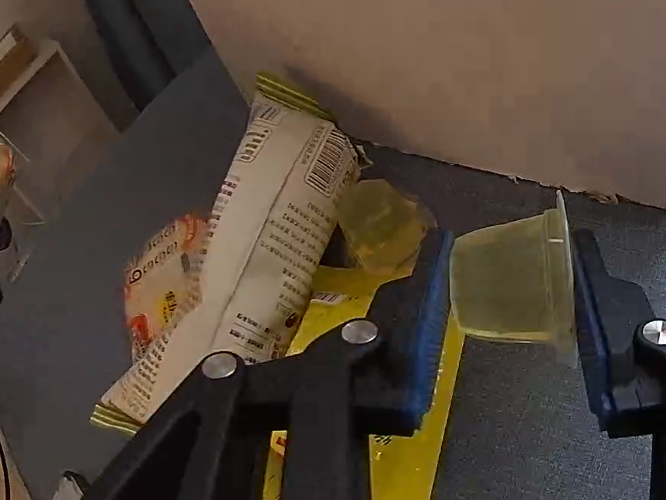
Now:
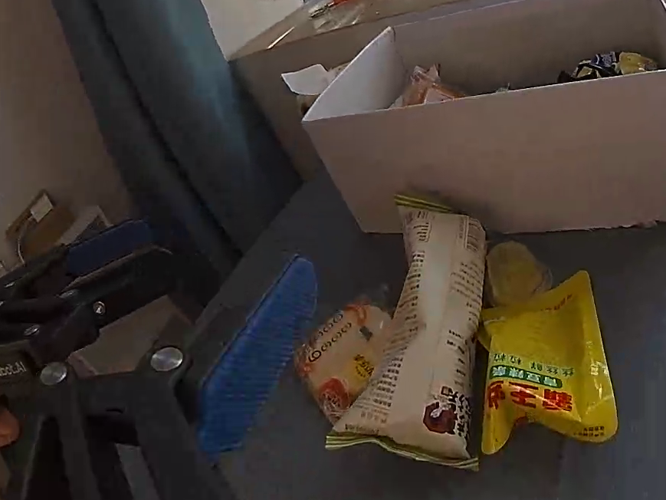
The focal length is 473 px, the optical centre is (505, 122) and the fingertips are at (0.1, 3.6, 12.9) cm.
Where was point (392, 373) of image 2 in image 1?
[161, 347]
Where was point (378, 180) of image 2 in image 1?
[254, 51]
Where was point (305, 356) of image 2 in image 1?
[128, 274]
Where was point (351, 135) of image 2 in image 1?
out of view
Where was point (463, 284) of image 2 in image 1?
[284, 239]
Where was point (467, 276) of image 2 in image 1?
[294, 227]
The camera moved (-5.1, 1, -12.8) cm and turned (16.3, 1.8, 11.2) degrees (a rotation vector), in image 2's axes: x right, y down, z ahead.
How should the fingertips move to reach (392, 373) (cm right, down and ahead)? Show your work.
In image 1: (161, 347)
Lens distortion: too large to triangulate
Depth by eye ≈ 21.2 cm
Right of the camera ≈ -5.8 cm
Down from the camera ≈ 12.8 cm
Offset = (right, down, depth) - fingertips = (-5.8, 12.8, 21.2) - (0.1, 3.6, 12.9) = (-5.9, 9.2, 8.3) cm
Between the fingers? no
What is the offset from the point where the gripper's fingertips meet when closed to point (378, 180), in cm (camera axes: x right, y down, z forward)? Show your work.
In image 1: (254, 51)
Lens distortion: too large to triangulate
Depth by eye ≈ 35.7 cm
Right of the camera ≈ -9.9 cm
Down from the camera ≈ 4.5 cm
Offset = (right, down, depth) - fingertips = (-9.9, 4.5, 35.7) - (0.1, 3.6, 12.9) = (-10.0, 0.9, 22.8) cm
Between the fingers? no
